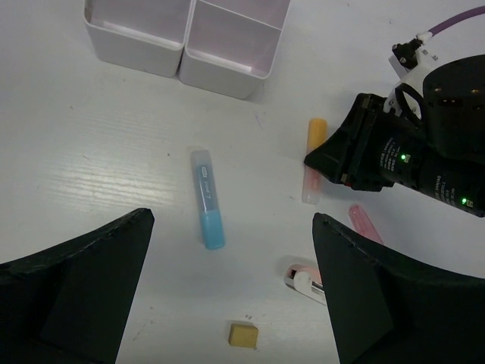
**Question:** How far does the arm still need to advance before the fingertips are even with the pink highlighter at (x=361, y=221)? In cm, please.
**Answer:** About 14.6 cm

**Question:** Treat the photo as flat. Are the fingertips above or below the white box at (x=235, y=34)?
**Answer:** Below

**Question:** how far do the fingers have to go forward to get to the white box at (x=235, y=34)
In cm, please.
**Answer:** About 25.1 cm

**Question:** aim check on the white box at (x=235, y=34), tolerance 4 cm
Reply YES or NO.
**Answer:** YES

